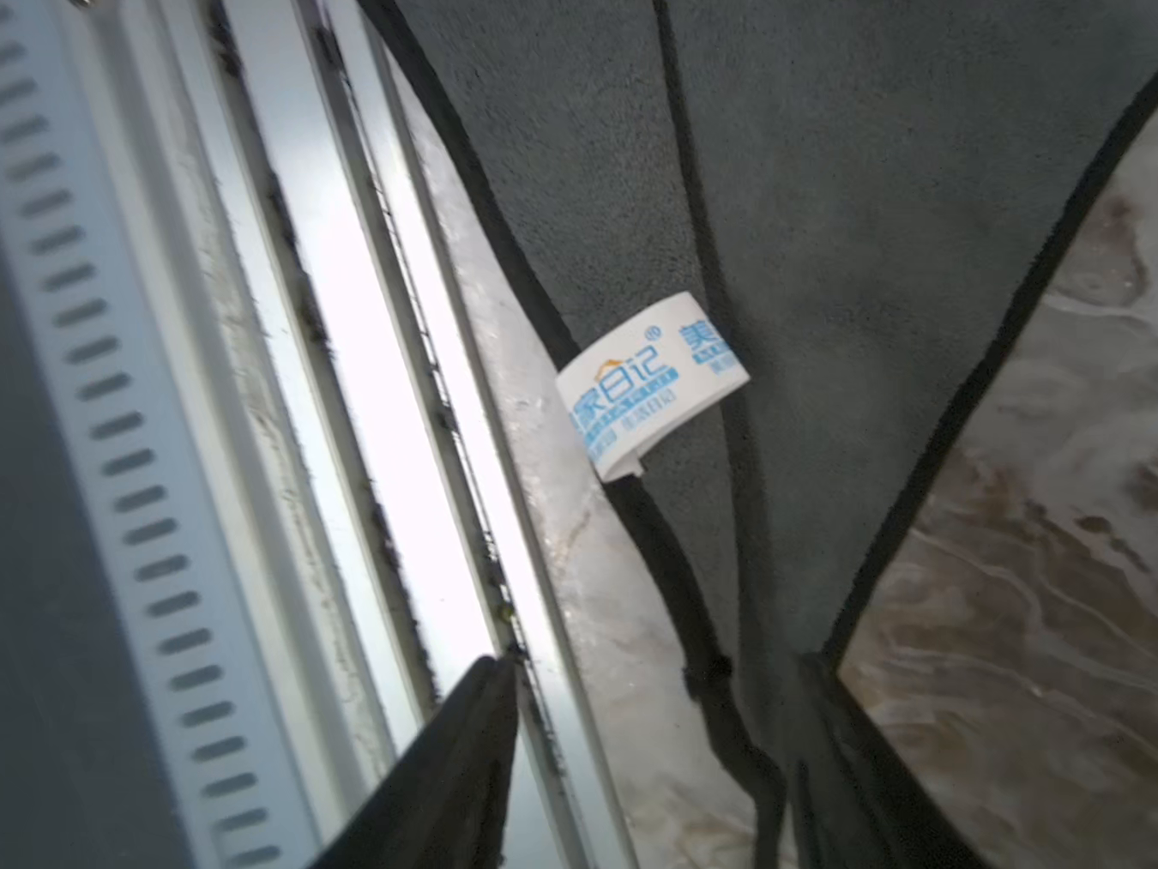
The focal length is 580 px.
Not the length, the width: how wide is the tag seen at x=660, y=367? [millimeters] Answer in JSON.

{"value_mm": 29}

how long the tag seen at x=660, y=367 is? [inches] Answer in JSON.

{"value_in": 1.7}

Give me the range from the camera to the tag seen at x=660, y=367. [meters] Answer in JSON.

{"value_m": 0.146}

